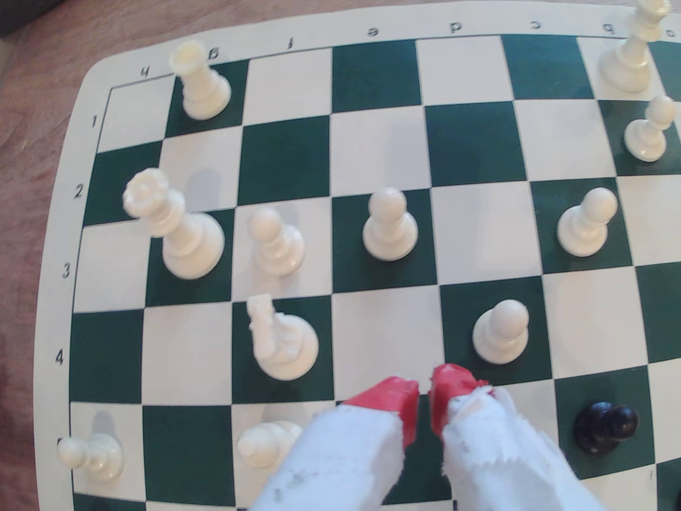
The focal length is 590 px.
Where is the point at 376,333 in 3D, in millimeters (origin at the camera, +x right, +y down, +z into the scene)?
(12, 27, 200)

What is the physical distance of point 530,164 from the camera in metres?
0.214

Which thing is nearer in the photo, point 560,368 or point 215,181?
point 560,368

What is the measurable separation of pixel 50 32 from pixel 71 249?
6.47 inches

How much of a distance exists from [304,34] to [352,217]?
9.7 cm

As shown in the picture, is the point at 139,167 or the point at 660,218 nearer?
the point at 660,218

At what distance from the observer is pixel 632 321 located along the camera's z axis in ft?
0.617

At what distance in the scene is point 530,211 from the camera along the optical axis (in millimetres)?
208

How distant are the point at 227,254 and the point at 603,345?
143 millimetres

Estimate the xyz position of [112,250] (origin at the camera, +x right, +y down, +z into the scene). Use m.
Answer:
(-0.096, -0.003, 0.227)

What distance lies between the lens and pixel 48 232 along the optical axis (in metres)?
0.237

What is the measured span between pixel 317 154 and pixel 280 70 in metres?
0.049

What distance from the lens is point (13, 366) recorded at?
8.56 inches

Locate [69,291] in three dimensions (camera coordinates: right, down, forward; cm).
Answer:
(-11.7, 1.5, 22.4)

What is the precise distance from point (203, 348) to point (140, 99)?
12.7cm

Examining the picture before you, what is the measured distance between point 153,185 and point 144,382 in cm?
7.8

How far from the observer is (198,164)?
235 mm

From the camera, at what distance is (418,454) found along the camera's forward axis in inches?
7.19

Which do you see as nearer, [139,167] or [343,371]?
[343,371]

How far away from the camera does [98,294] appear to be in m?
0.222

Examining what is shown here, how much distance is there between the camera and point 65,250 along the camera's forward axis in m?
0.231
